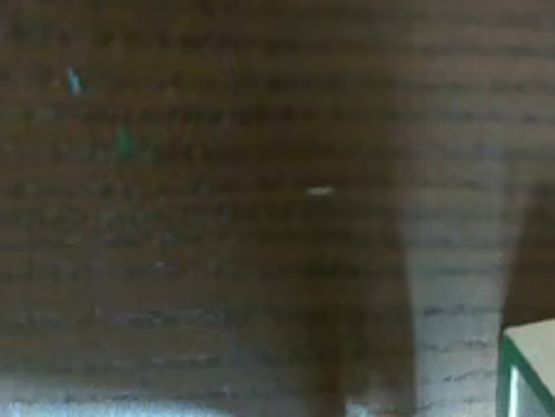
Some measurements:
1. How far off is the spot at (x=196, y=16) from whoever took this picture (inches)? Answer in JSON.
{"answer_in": 3.1}
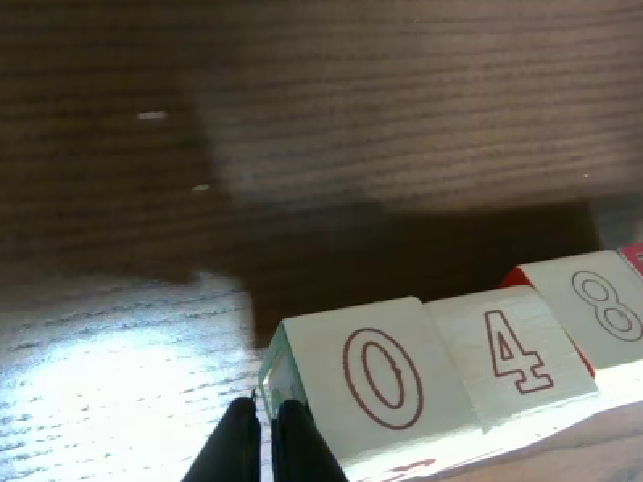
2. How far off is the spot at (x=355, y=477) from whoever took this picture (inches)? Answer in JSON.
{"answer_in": 3.4}
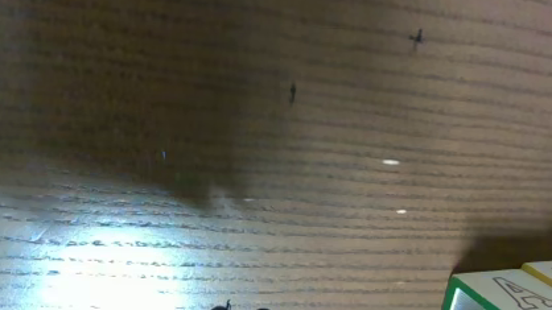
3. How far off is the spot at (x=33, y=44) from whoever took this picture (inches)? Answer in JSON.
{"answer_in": 3.7}
